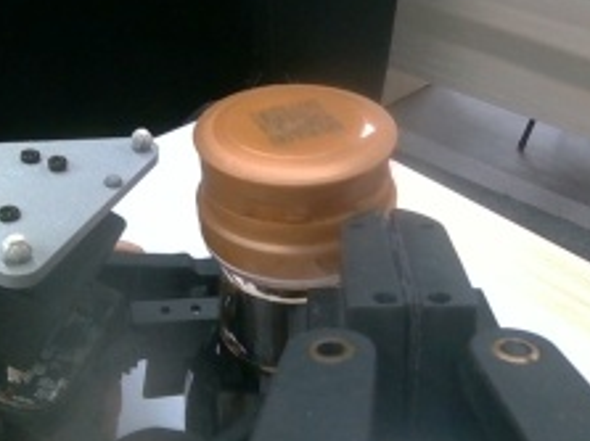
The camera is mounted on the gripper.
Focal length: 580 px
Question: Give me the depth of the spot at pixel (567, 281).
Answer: It's about 43.6 centimeters away.

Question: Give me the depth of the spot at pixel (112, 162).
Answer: It's about 13.5 centimeters away.

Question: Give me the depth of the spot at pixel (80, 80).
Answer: It's about 119.1 centimeters away.

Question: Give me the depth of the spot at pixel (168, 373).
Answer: It's about 18.4 centimeters away.

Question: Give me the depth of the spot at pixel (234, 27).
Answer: It's about 130.9 centimeters away.

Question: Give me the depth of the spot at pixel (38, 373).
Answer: It's about 14.3 centimeters away.

